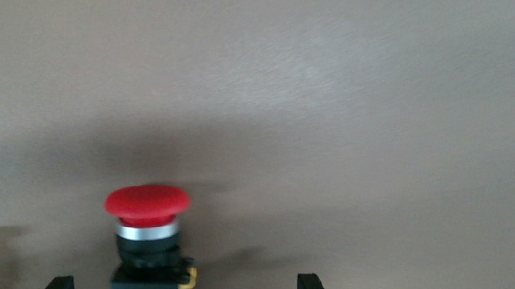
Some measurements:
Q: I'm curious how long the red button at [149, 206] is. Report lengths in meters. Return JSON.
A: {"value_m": 0.04}
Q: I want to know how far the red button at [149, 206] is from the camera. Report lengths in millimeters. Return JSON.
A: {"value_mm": 175}
